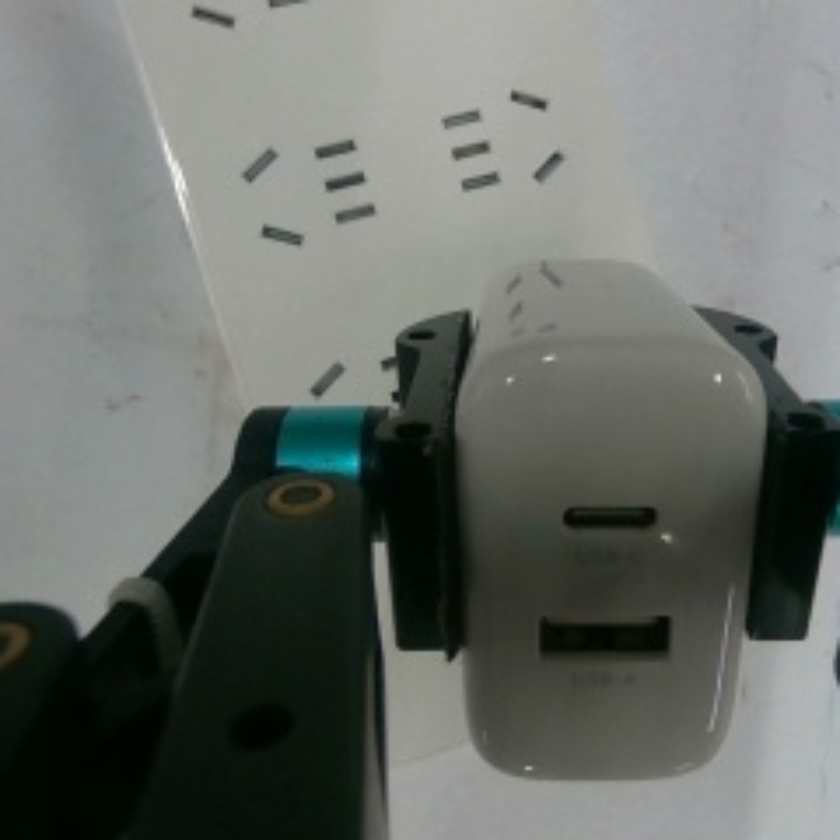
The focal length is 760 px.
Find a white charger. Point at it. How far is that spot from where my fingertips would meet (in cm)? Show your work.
Where the fingertips would meet: pixel (577, 463), depth ~ 11.2 cm
White charger: pixel (614, 397), depth ~ 7.9 cm
Ahead = object depth - fingertip depth = 7.9 - 11.2 = -3.3 cm
Right of the fingertips ~ 0.1 cm
Down from the fingertips ~ -0.9 cm
Straight-line distance = sqrt(ahead**2 + right**2 + down**2) = sqrt((-3.3)**2 + 0.1**2 + (-0.9)**2) = 3.4 cm
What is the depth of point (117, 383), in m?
0.164
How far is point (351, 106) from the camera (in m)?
0.145
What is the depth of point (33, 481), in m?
0.161
